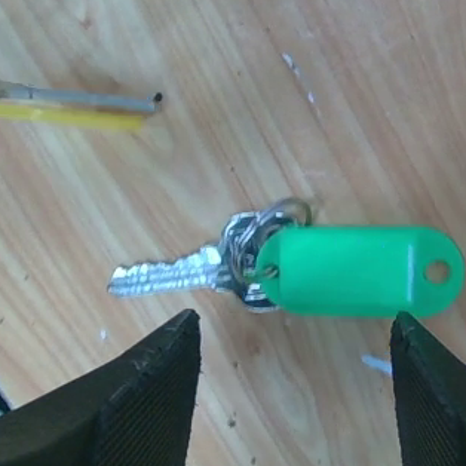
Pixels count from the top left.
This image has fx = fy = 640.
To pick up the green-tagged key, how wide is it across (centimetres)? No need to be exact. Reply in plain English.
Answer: The width of the green-tagged key is 2 centimeters.
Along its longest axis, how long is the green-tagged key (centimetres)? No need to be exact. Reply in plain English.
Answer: Measured along its longest side, the green-tagged key is about 5 centimeters.
